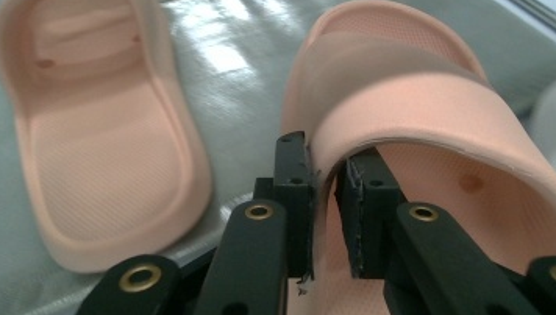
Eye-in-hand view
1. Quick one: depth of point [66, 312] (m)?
0.165 m
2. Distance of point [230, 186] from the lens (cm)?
20.2 cm
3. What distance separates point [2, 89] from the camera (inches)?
10.2 in
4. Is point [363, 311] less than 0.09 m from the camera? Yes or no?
No
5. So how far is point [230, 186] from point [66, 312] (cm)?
10.0 cm
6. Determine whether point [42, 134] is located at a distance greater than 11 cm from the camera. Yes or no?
Yes
